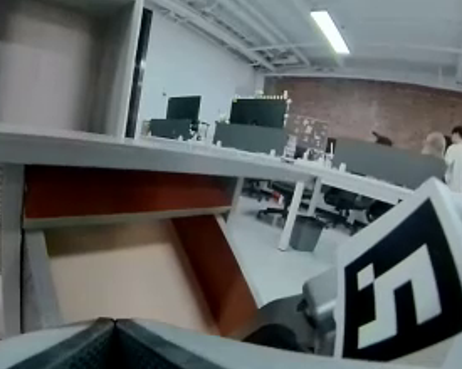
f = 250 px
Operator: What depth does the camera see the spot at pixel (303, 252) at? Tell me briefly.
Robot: The z-distance from the camera to the spot at pixel (303, 252) is 2.59 m.
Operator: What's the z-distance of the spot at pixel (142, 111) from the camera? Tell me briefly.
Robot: From where the picture was taken, the spot at pixel (142, 111) is about 3.58 m away.
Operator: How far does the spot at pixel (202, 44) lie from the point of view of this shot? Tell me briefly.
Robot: The spot at pixel (202, 44) sits 4.22 m from the camera.
